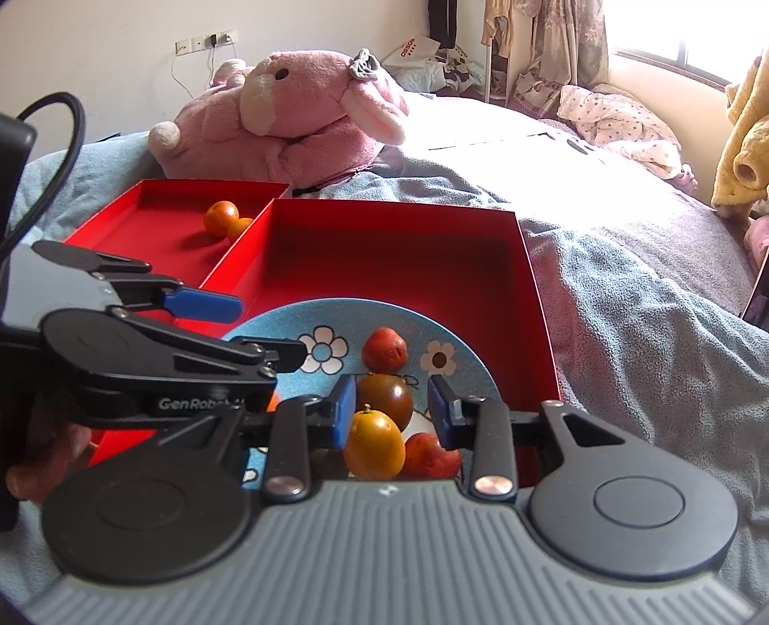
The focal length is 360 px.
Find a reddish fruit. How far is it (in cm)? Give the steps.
Pixel: (383, 355)
Edge pixels: (368, 337), (400, 368)
Size in the image = √((400 − 368)² + (368 − 337)²) = 45 px
Actual size ≈ 3.0 cm
Distance from the camera = focal length × actual size / size in the image = 360 × 3.0 / 45 = 24.0 cm
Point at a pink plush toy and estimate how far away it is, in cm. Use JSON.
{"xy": [303, 120], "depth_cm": 42.7}
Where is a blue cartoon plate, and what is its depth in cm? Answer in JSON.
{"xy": [335, 328], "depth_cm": 26.2}
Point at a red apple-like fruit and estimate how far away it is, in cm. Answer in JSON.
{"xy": [428, 461], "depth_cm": 16.0}
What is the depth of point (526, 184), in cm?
60.5
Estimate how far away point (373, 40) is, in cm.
184.6
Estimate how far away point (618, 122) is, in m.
1.384
